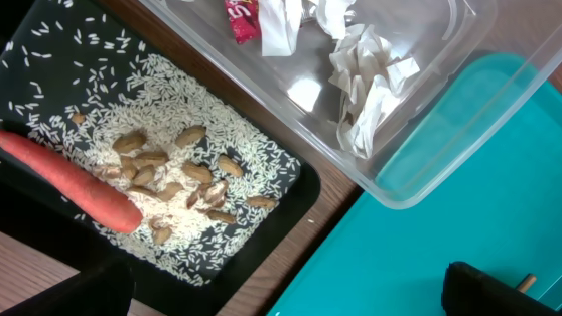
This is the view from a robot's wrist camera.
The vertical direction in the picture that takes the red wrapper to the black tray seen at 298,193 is down.
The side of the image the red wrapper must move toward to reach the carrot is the left.
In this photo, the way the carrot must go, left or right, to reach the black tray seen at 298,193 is right.
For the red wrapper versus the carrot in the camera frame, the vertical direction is up.
